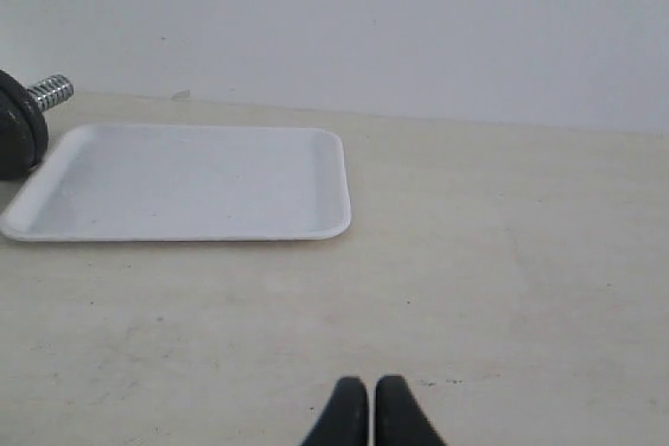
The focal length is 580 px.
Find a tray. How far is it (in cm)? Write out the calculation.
Position in the image: (178, 184)
Edges: (24, 182), (346, 182)
Size in the image = 346 - 24 = 322 px
True size ≈ 26.5 cm
Depth = focal length * true size / size in the image = 580 * 26.5 / 322 = 47.7 cm
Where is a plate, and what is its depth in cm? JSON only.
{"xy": [202, 184], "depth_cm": 51.8}
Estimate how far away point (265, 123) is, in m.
0.637
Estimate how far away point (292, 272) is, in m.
0.426
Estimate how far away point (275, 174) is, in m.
0.542
